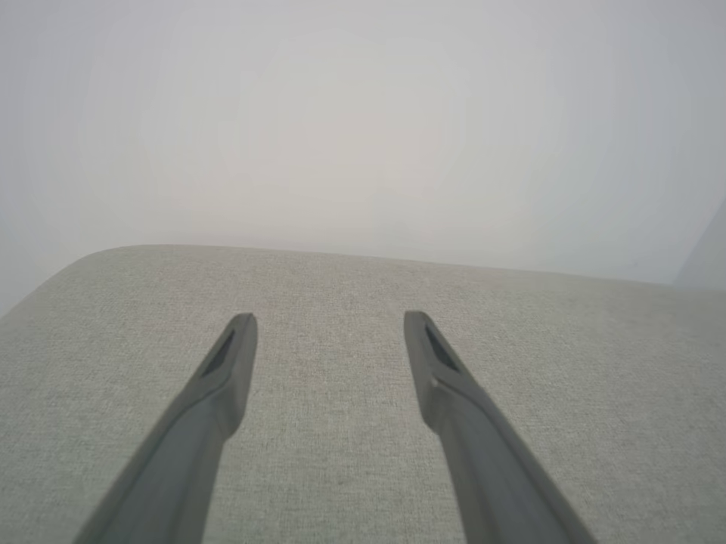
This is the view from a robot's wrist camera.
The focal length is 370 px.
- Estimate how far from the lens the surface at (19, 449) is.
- 19.8 cm.
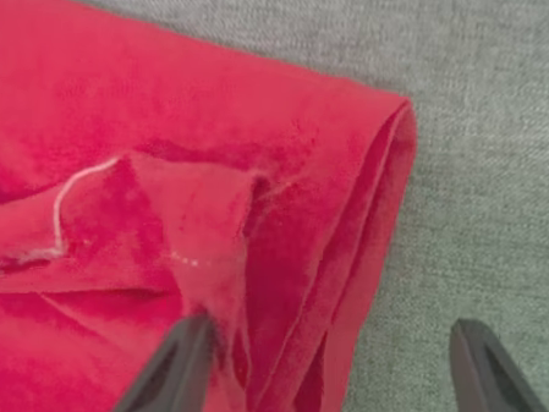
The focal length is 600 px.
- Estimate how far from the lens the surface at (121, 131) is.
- 13.6 cm.
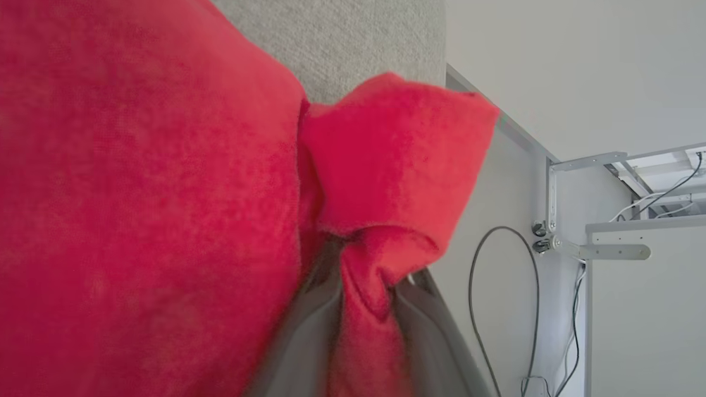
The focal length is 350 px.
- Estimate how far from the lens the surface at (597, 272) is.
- 104.7 cm.
